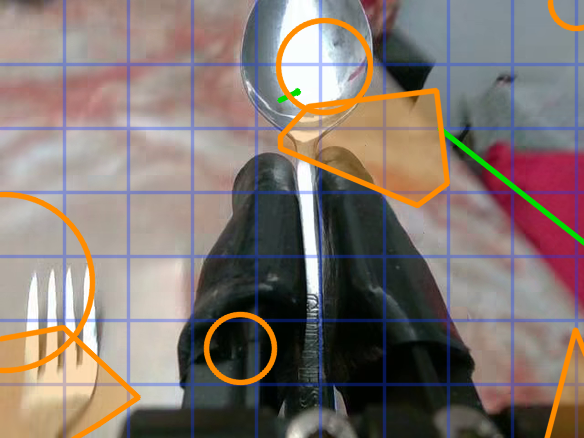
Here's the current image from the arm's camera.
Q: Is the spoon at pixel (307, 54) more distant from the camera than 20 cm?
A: No.
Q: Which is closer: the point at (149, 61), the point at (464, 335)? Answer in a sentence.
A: Between the point at (149, 61) and the point at (464, 335), the one that comes first in depth is the point at (464, 335).
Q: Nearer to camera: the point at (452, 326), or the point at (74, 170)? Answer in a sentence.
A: Of the point at (452, 326) and the point at (74, 170), nearest the camera position is the point at (452, 326).
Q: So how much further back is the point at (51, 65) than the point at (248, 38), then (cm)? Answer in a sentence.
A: The point at (51, 65) is more remote from the camera than the point at (248, 38) by 18.1 cm.
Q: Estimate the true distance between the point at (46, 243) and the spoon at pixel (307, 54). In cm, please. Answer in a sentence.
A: The Euclidean distance from the point at (46, 243) to the spoon at pixel (307, 54) measures 15.4 cm.
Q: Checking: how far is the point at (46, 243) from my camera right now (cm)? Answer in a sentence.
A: Looking through the camera, the point at (46, 243) is about 17.8 cm away.
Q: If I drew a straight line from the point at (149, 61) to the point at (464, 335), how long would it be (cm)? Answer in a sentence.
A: A straight line from the point at (149, 61) to the point at (464, 335) would be 32.3 cm long.
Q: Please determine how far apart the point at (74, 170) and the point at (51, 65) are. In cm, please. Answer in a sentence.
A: The actual distance between the point at (74, 170) and the point at (51, 65) is close to 13.7 cm.
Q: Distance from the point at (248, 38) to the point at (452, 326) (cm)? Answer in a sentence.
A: distance from the point at (452, 326) to the point at (248, 38) is roughly 9.6 cm
